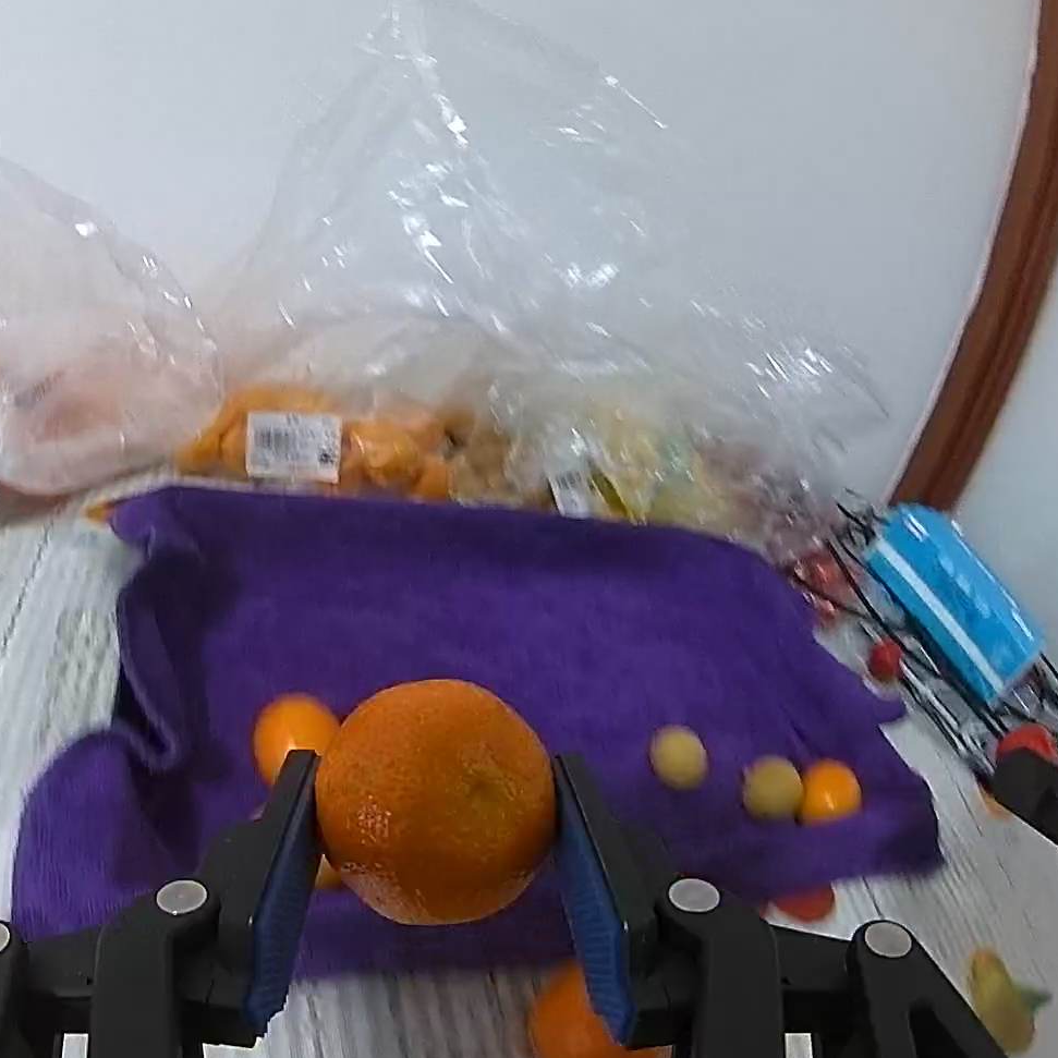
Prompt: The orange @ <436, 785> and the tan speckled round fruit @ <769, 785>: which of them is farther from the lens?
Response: tan speckled round fruit

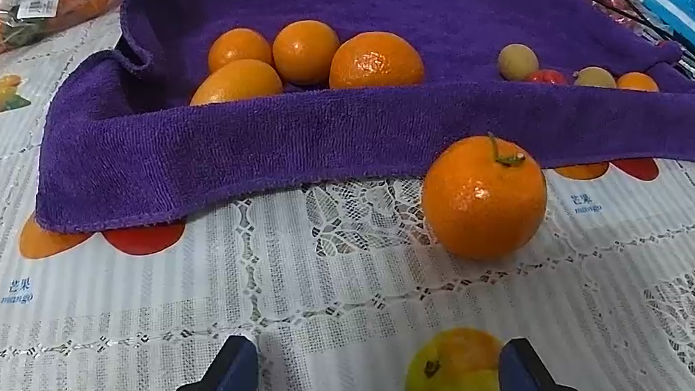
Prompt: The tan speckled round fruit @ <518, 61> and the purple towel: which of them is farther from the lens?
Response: tan speckled round fruit

